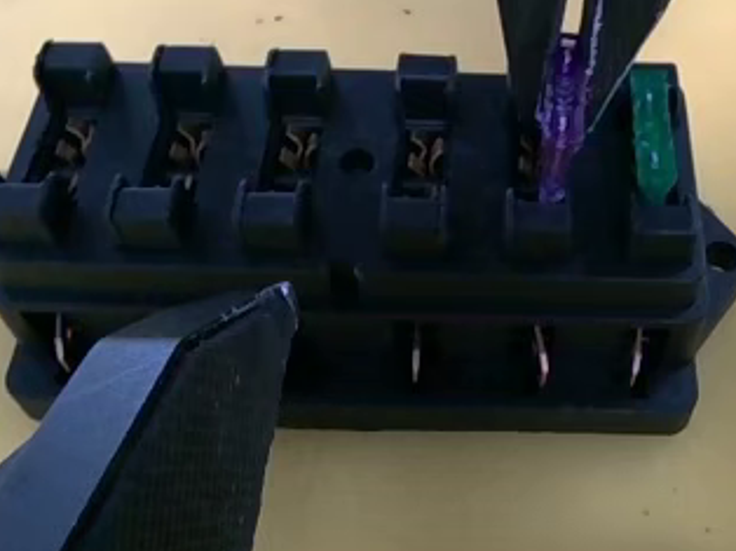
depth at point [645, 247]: 105 millimetres
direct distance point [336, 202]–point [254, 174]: 12 millimetres
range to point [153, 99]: 132 millimetres
